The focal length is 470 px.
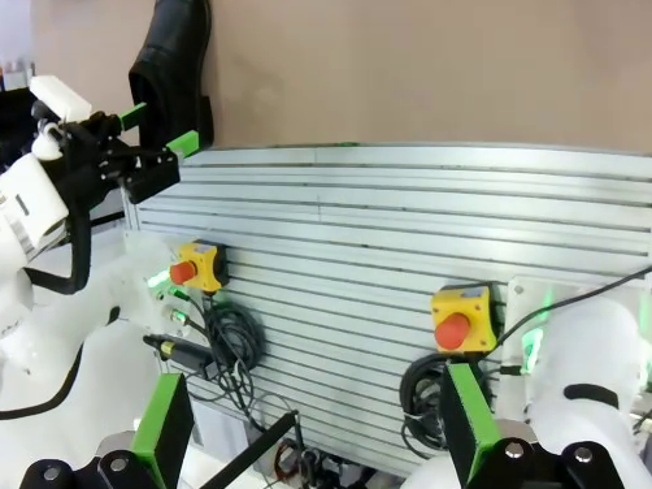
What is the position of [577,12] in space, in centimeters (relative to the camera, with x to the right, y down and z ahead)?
(22.5, -20.5, 34.3)

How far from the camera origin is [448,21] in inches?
16.16

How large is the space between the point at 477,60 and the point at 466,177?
201 millimetres

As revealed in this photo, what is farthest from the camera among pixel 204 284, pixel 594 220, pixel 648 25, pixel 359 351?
pixel 204 284

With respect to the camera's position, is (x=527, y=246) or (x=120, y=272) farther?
(x=120, y=272)

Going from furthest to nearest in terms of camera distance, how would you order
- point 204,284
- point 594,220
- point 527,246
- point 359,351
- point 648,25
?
point 204,284, point 359,351, point 527,246, point 594,220, point 648,25

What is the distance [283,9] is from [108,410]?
42.04 inches

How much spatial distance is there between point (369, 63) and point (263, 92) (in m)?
0.146

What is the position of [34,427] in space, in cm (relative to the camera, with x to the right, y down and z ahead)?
(-71.0, 45.0, 94.4)

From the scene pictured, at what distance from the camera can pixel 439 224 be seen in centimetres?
62.7

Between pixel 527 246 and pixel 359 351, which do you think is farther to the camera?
pixel 359 351

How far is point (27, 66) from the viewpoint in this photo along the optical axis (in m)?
2.588

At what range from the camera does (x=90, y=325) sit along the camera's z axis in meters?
0.777

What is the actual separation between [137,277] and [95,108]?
1.072 ft

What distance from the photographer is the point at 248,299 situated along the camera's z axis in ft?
2.858

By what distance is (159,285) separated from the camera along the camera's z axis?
0.878m

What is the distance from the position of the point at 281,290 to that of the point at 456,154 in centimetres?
39.3

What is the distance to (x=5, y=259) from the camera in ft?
1.152

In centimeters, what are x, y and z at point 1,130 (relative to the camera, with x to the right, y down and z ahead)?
(-135.6, -48.1, 162.0)

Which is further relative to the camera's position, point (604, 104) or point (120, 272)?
point (120, 272)

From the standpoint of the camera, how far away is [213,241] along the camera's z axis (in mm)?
875

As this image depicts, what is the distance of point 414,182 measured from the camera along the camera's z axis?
0.627 meters

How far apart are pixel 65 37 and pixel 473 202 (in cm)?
76.9
